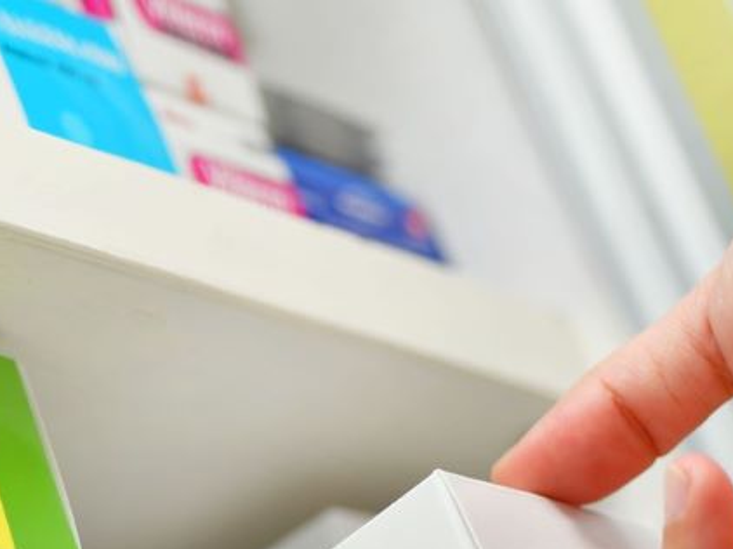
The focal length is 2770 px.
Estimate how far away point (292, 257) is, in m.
0.679
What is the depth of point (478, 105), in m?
0.866
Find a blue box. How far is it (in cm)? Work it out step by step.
Pixel: (360, 205)
Opposite edges: (278, 155), (445, 256)
Apparent span = √((445 - 278)² + (256 - 155)²) = 195 px
Actual span ≈ 5.9 cm
Depth = focal length × actual span / apparent span = 2770 × 5.9 / 195 = 83.8 cm
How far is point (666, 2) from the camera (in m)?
0.788
